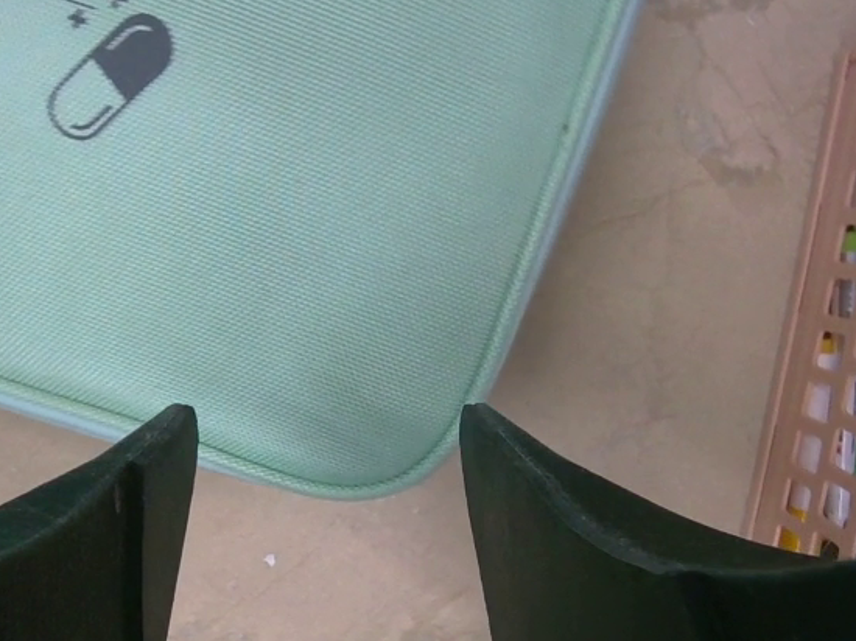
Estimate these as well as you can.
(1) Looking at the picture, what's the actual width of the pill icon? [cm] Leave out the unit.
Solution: 1.6
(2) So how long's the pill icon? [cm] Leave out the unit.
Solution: 4.1
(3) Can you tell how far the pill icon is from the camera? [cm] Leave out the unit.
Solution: 17.9
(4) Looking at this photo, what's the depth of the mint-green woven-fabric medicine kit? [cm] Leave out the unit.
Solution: 18.6
